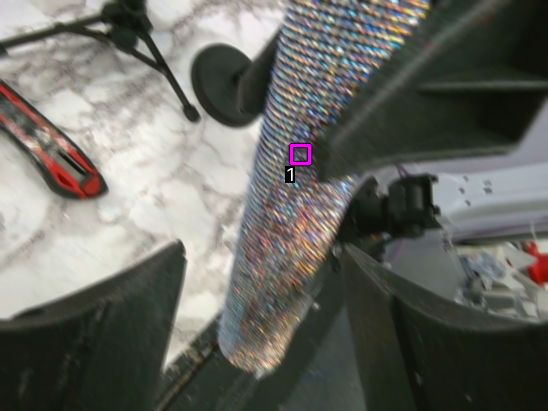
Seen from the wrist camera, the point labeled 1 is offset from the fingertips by 1.4 cm to the right.
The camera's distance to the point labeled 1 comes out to 10.4 cm.
